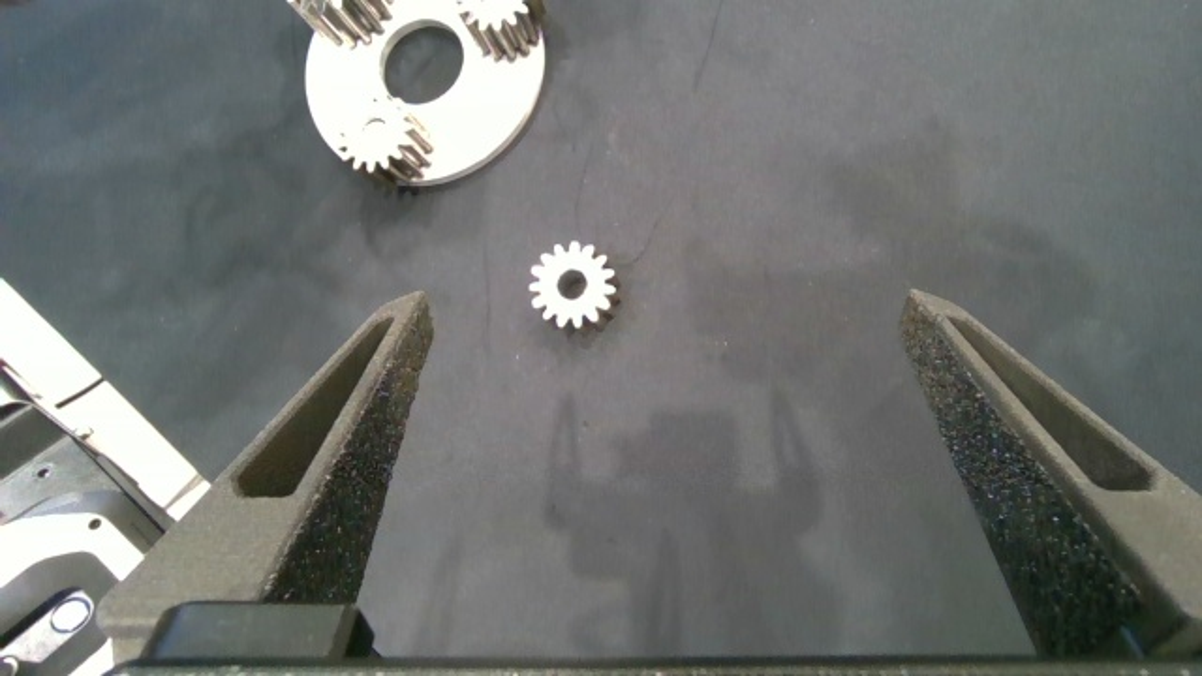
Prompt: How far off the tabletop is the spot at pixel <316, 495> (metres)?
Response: 0.233 metres

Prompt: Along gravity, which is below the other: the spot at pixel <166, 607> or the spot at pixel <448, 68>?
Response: the spot at pixel <448, 68>

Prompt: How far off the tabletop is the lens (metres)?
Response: 0.307 metres

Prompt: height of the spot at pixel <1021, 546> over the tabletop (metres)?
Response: 0.209 metres

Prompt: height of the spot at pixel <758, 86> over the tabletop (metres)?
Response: 0.000 metres

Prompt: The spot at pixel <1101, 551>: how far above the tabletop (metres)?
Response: 0.225 metres

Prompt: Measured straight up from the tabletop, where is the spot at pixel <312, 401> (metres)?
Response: 0.220 metres

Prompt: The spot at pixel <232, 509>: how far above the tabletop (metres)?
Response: 0.237 metres

